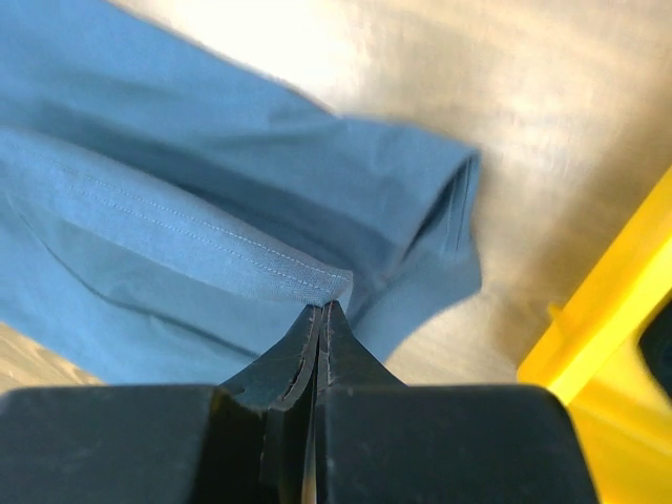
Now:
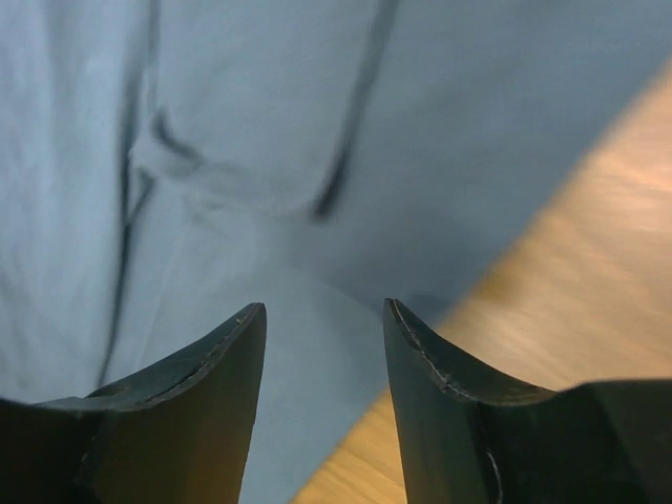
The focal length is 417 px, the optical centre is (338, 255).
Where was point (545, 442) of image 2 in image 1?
on the gripper
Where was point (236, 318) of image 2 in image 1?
on the gripper
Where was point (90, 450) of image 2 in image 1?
on the gripper
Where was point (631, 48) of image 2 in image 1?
out of view
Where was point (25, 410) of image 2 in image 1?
on the gripper
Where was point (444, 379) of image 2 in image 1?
on the gripper
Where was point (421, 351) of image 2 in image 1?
on the gripper
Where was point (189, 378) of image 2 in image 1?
on the gripper
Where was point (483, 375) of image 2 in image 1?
on the gripper
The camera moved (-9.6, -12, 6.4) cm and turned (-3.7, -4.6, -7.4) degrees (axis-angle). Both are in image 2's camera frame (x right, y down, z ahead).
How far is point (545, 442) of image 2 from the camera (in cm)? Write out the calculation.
Match in image 1: it moves with the camera, so can't triangulate
Depth by eye: about 4.0 cm
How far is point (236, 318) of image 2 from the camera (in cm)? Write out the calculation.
Match in image 1: it moves with the camera, so can't triangulate
Depth by eye: about 12.4 cm
